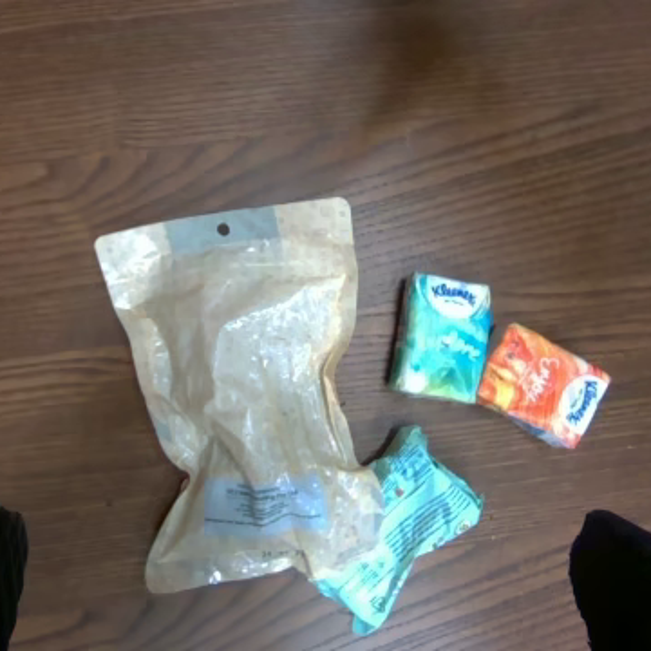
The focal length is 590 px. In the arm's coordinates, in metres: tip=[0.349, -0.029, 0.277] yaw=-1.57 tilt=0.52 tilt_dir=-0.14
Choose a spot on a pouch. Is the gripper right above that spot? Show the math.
Pouch: at (246, 398)
Going straight down, the gripper lands at: (257, 413)
Offset right in the image ≈ -0.006 m
Offset up in the image ≈ 0.008 m
Image right, in the arm's axes = (cos(yaw), sin(yaw)) = (cos(-1.57), sin(-1.57)) = (0.001, -1.000)
Image up, in the arm's axes = (-sin(yaw), cos(yaw)) = (1.000, 0.001)
Move = offset right * image right + offset up * image up = -0.006 * (0.001, -1.000) + 0.008 * (1.000, 0.001) = (0.008, 0.006) m
New position = tip + move = (0.349, -0.029) + (0.008, 0.006) = (0.357, -0.023) m
Length of the move = sqrt(0.008^2 + 0.006^2) = 0.010 m
Lined up (within 0.02 m)? 0.010 < 0.02, so yes
